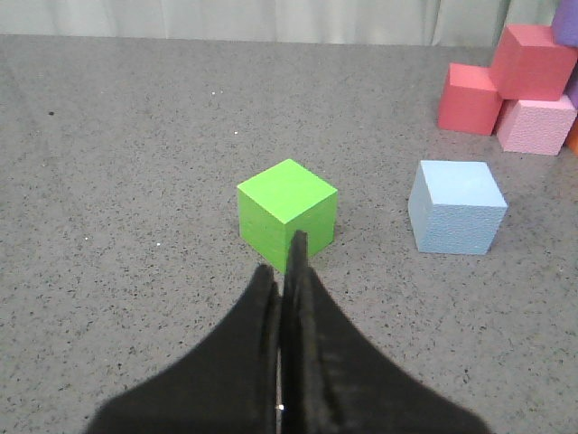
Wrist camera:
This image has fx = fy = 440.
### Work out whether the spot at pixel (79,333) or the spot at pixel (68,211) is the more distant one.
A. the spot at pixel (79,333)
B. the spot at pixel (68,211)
B

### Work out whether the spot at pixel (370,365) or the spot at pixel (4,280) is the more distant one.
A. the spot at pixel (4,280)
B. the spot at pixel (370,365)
A

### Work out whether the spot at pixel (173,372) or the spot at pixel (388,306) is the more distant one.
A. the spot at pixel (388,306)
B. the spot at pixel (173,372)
A

